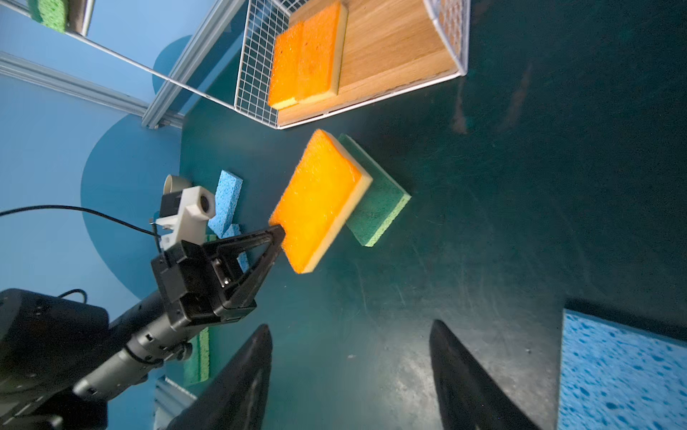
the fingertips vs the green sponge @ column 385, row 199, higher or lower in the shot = lower
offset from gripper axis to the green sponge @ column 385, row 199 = 1.6 inches right / 0.8 inches down
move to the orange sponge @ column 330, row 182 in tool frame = 0.5 inches left / 0.3 inches up / 5.2 inches forward
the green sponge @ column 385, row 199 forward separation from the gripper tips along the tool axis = 6.4 inches
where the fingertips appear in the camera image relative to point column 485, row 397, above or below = above
